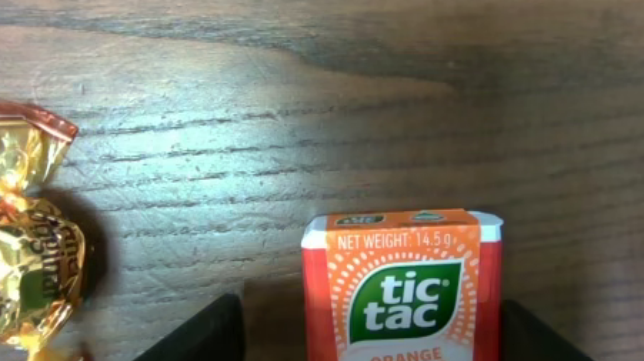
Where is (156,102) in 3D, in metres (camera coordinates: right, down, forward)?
(-0.035, -0.017, 0.100)

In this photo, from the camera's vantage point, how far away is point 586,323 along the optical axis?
4.11 inches

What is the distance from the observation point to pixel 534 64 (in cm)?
9.9

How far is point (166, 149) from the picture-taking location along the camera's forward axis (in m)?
0.101

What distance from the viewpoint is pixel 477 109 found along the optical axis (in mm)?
100

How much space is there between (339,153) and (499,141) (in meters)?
0.036

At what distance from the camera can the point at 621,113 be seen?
100mm

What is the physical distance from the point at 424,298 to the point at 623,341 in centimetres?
5.8

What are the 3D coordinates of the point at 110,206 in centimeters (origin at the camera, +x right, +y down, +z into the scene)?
(-4.5, 0.5, 10.2)

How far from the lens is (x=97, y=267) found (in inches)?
4.08

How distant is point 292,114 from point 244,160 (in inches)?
0.56

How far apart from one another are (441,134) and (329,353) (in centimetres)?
5.1

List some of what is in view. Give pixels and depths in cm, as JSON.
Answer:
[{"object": "loose orange box", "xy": [400, 314], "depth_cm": 8.5}, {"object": "gold wrapped candy", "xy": [12, 256], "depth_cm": 9.0}]

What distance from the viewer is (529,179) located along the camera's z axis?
0.333ft

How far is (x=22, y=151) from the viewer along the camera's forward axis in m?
0.097
